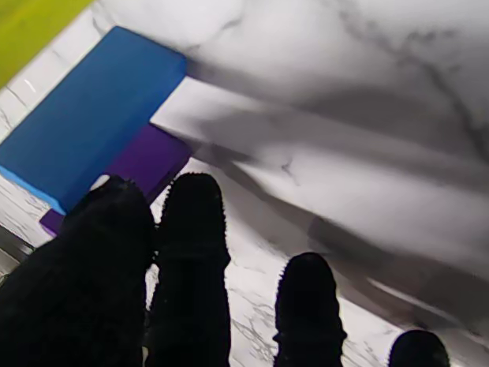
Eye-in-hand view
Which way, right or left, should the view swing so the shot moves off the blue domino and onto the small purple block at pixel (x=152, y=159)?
Right.
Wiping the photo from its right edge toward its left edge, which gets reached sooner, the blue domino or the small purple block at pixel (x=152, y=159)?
The small purple block.
